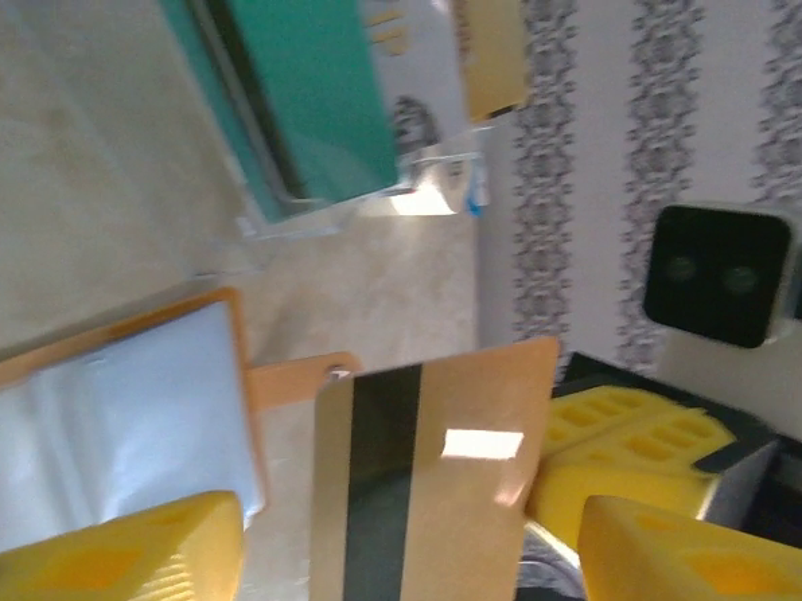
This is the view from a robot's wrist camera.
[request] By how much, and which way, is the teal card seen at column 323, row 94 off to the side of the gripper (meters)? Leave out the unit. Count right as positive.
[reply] -0.029
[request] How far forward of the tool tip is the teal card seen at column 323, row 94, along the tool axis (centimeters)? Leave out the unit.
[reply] 11.6
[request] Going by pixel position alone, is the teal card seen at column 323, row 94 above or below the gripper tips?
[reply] above
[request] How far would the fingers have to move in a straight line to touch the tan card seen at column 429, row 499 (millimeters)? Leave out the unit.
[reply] 5
